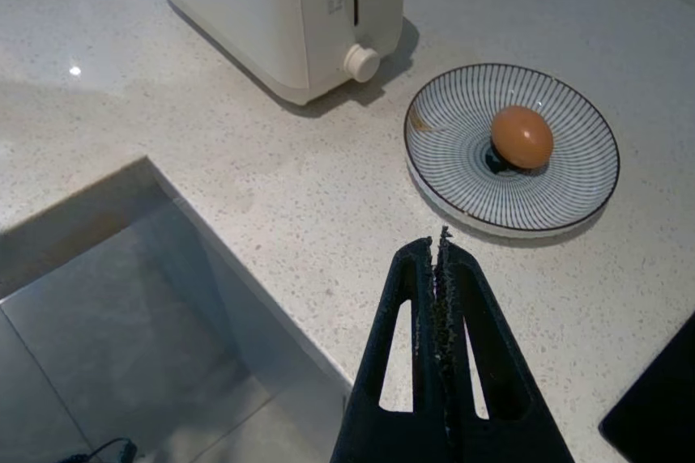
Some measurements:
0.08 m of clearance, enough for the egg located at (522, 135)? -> Yes.
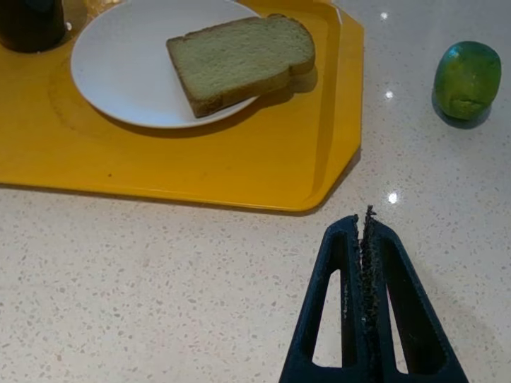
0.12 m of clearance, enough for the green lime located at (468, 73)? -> Yes.
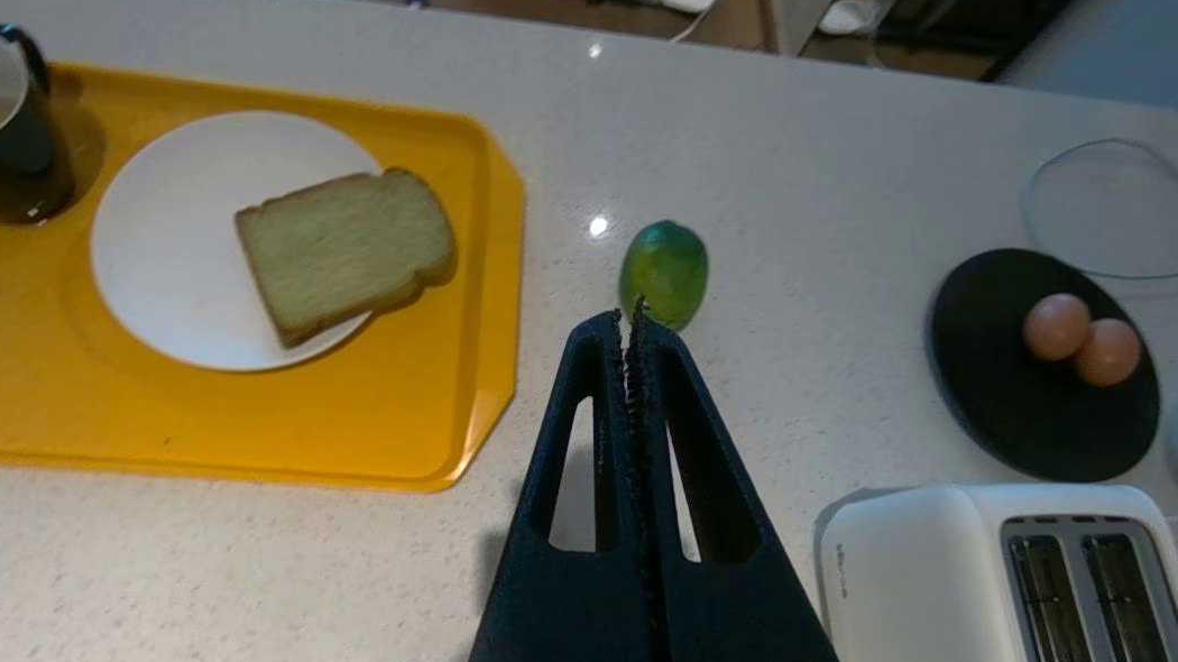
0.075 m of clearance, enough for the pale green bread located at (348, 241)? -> No.
